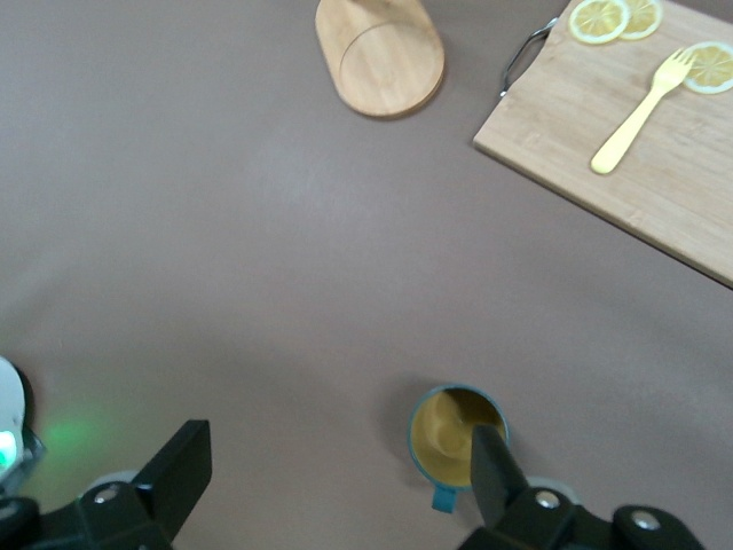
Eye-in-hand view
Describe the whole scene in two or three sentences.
A plain grayish-brown surface is seen from above, with a wooden cutting board at the upper right holding lemon slices and a yellow fork. A small rounded wooden piece sits at the top, and a mug with a blue rim and yellowish inside is near the bottom. Black gripper fingers reach in from the bottom edge, and a white device with a green glow is at the left.
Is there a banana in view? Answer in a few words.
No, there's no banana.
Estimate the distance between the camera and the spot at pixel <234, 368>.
around 20.3 inches
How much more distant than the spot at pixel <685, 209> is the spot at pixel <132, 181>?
around 6.6 inches
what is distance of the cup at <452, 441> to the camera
around 16.6 inches
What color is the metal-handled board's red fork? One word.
Yellow
